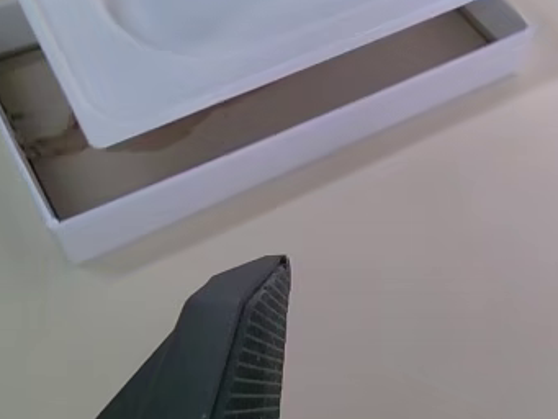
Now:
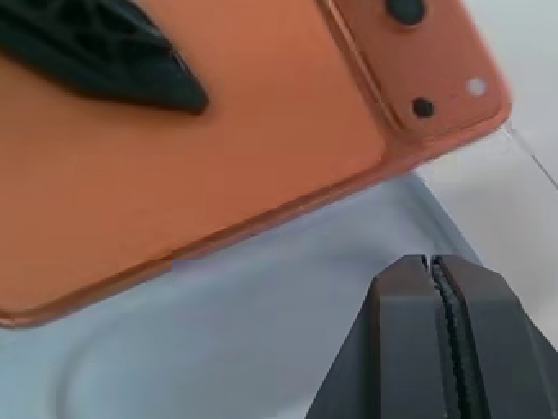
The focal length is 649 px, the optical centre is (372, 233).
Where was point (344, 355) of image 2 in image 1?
on the gripper
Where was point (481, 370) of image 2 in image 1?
on the gripper
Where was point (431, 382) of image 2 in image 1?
on the gripper
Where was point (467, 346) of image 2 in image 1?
on the gripper
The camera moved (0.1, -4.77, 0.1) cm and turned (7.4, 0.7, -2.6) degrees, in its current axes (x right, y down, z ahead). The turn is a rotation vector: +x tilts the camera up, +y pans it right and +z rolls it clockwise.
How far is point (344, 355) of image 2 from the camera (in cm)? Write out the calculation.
In image 1: it moves with the camera, so can't triangulate
Depth ≈ 7.3 cm
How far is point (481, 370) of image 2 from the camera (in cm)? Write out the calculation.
In image 1: it moves with the camera, so can't triangulate
Depth ≈ 6.6 cm
